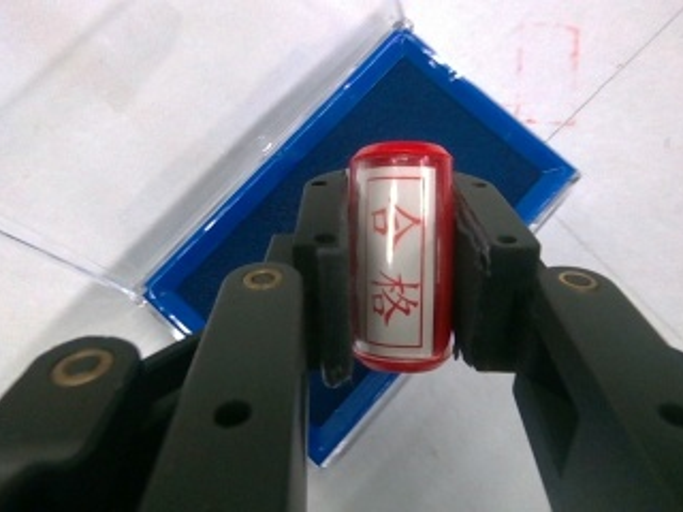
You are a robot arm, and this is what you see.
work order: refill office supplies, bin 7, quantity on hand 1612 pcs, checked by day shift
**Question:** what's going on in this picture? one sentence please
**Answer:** a black two-jaw gripper is holding a small red stamp with chinese characters on its label above an open blue ink pad on a white surface.

**Question:** From where the camera is, is the surface at (229, 54) the more distant one compared to the surface at (526, 186)? Yes or no?
**Answer:** Yes.

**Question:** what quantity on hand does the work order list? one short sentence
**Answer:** the work order lists 1612 pcs on hand.

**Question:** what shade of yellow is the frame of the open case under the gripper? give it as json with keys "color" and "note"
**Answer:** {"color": "blue", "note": "the frame isn't yellow, it's blue"}

**Question:** Please verify whether the lens is less than 0.39 metres from the surface at (664, 180). Yes or no?
**Answer:** Yes.

**Question:** i need the depth for the surface at (267, 148)
Measure in metres. Leave out the unit.
**Answer:** 0.179

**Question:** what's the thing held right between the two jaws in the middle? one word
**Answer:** stamp

**Question:** What depth would a depth sensor at the camera report for the red stamp near (402, 274)? Measure in metres. Leave out the unit.
**Answer:** 0.095

